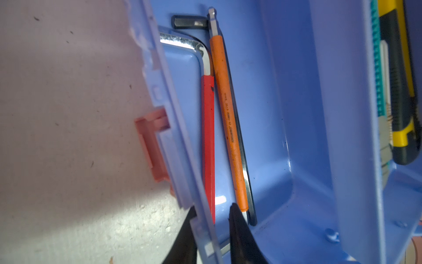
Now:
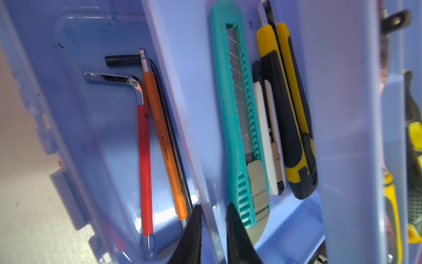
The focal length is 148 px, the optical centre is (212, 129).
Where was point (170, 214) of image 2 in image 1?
[227, 201]
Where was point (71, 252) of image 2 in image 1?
[132, 227]
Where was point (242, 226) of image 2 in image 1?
on the gripper
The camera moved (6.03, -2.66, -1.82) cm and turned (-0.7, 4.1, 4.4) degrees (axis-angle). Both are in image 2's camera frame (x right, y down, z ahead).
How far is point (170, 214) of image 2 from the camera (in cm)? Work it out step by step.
In image 1: (227, 201)
Lens distortion: small, but non-square pixels can throw off triangulation
Depth by eye ~ 17.7 cm
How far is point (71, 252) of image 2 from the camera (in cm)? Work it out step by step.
In image 1: (132, 227)
Lens distortion: small, but non-square pixels can throw off triangulation
Depth by eye ~ 13.4 cm
